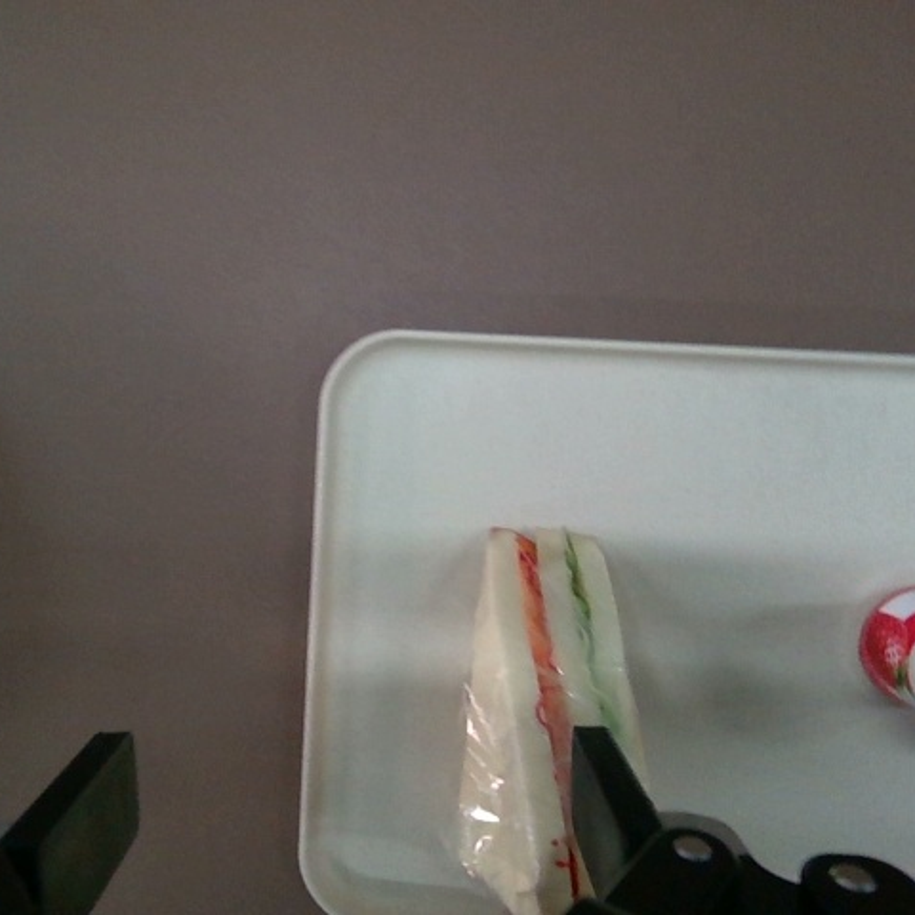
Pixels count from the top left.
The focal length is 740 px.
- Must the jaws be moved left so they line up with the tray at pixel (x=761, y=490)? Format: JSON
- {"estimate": false}
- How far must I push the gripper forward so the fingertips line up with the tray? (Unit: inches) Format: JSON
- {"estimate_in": 5.8}
